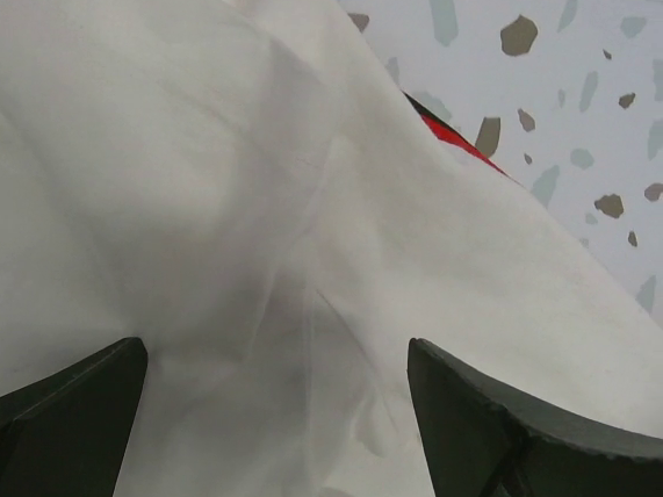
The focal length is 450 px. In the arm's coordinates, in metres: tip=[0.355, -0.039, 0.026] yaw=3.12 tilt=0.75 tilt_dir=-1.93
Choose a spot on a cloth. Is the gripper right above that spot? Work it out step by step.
Cloth: at (196, 172)
Spot straight below the gripper: (267, 341)
Offset right in the picture ≈ -0.023 m
Offset up in the picture ≈ 0.057 m
Picture right, in the arm's axes = (cos(yaw), sin(yaw)) = (cos(3.12), sin(3.12)) = (-1.000, 0.022)
Picture up, in the arm's axes = (-sin(yaw), cos(yaw)) = (-0.022, -1.000)
Move = offset right × picture right + offset up × picture up = -0.023 × (-1.000, 0.022) + 0.057 × (-0.022, -1.000) = (0.022, -0.058) m
Goal = tip + move = (0.355, -0.039) + (0.022, -0.058) = (0.377, -0.097) m
Length of the move = √(0.022² + (-0.058)²) = 0.062 m
Lined up (within 0.02 m)? 0.062 ≥ 0.02, so no
